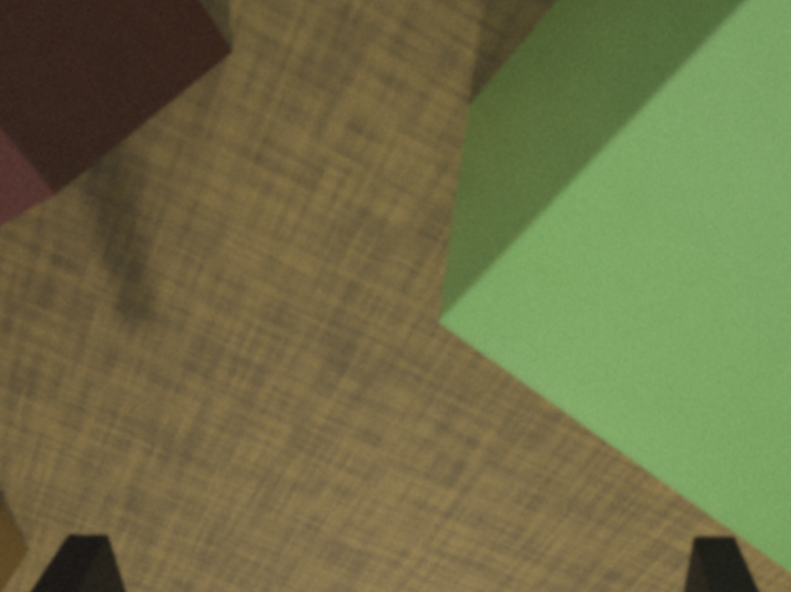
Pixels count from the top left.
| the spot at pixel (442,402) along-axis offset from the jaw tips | 1 inch. |
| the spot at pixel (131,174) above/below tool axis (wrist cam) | 2 inches up. |
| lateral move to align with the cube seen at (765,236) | 1 inch right. |
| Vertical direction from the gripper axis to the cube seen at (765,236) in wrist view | Up. |
